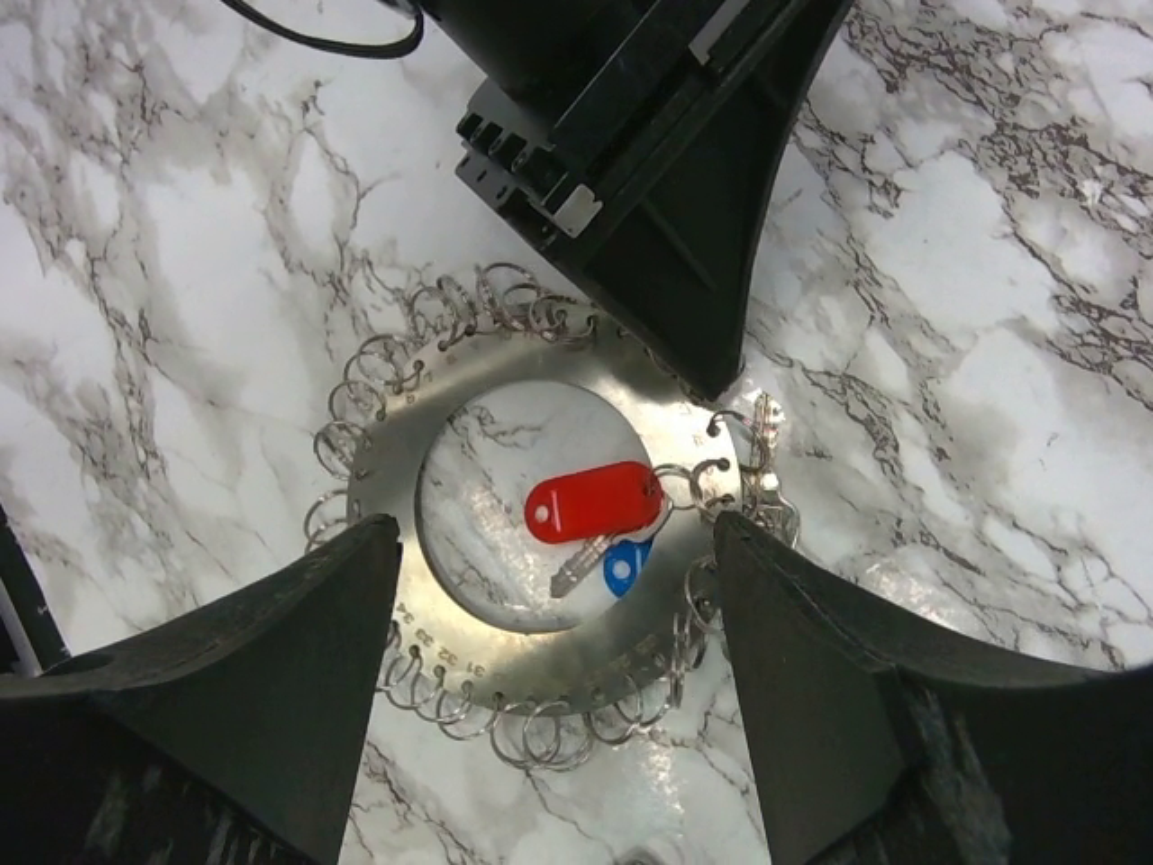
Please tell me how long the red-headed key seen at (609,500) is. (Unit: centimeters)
4.7cm or so.
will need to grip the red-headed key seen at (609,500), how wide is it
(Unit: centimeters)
Maybe 2.1cm.
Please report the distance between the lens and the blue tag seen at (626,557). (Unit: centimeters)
Depth: 23.5cm.
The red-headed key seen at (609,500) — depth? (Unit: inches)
Approximately 9.2in.
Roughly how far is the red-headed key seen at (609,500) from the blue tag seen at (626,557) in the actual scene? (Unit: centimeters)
The distance is about 2.0cm.
